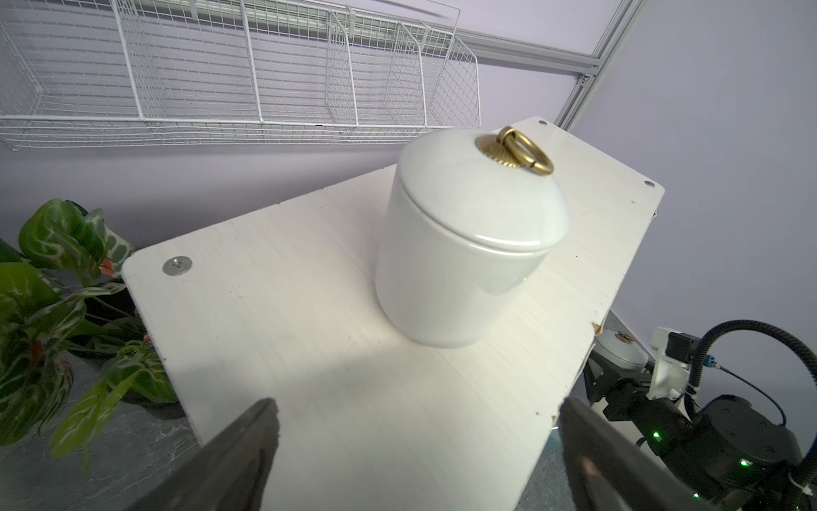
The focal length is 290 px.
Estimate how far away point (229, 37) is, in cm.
38.9
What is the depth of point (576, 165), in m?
0.349
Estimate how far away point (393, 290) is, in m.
0.137
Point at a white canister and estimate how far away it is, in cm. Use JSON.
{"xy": [478, 210], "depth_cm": 9.8}
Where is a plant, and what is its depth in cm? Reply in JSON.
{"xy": [95, 247], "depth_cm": 24.0}
